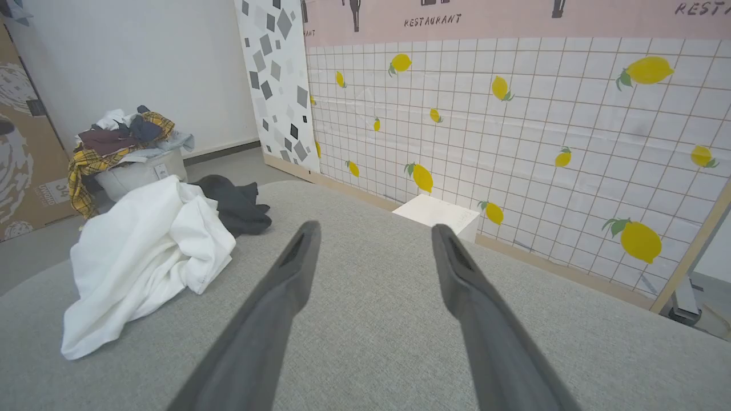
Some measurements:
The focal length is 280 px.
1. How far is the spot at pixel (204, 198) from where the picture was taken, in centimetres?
About 34.3 centimetres.
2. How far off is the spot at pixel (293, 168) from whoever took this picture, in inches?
About 60.5 inches.
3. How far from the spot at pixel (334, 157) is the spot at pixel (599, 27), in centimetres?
About 94.5 centimetres.
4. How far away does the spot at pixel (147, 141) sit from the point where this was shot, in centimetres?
About 118.4 centimetres.
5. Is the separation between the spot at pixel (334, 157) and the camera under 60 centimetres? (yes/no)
No.
